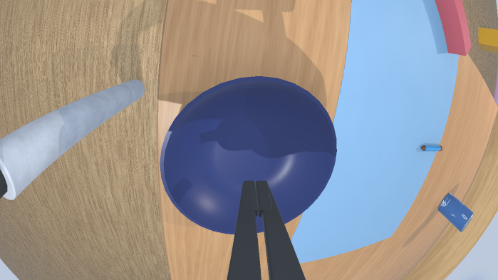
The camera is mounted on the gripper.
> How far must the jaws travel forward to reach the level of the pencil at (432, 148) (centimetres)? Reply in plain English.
The remaining forward travel before the fingers are even with the pencil at (432, 148) is 7.1 cm.
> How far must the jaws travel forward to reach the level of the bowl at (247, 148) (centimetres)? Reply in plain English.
The remaining forward travel before the fingers are even with the bowl at (247, 148) is 4.5 cm.
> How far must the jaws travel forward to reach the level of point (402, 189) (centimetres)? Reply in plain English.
The remaining forward travel before the fingers are even with point (402, 189) is 6.5 cm.
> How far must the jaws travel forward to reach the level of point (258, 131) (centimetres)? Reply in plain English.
The remaining forward travel before the fingers are even with point (258, 131) is 4.9 cm.
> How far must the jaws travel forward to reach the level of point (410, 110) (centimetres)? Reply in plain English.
The remaining forward travel before the fingers are even with point (410, 110) is 7.9 cm.
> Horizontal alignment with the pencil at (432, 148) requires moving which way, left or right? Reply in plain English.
Compared with the jaws, the pencil at (432, 148) is off to the right.
